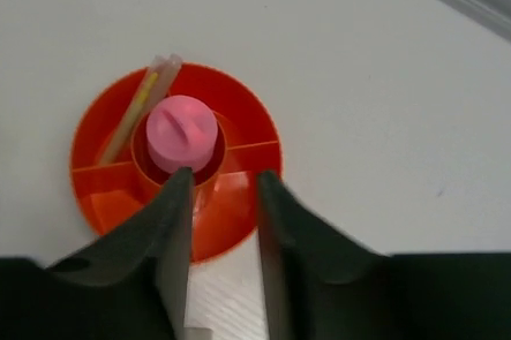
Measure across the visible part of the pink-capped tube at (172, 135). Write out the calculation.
True size ≈ 4.1 cm
Edges: (145, 135), (217, 135)
Apparent size = 217 − 145 = 72 px
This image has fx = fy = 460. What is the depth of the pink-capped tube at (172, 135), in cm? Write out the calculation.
Depth = focal length × true size / apparent size = 460 × 4.1 / 72 = 26.2 cm
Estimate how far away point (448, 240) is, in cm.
41.4
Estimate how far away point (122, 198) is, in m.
0.339
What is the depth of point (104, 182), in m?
0.322
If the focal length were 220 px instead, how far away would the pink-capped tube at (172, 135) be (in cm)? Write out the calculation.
Depth = focal length × true size / apparent size = 220 × 4.1 / 72 = 12.5 cm
